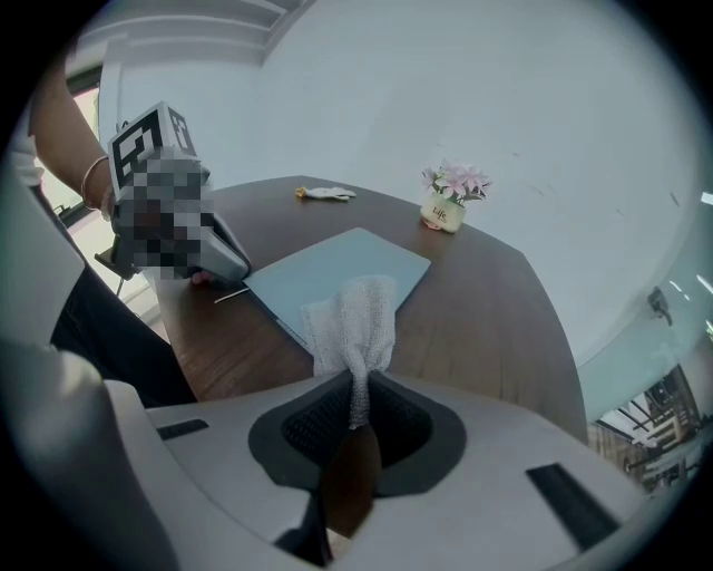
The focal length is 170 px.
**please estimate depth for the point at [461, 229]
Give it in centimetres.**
51.9 centimetres.

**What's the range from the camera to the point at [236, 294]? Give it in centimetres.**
16.8 centimetres.

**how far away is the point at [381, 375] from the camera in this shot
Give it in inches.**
3.8 inches.

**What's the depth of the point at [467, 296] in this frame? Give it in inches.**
9.2 inches.

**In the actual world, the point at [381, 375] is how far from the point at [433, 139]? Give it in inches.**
31.5 inches.

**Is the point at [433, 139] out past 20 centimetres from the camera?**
Yes.

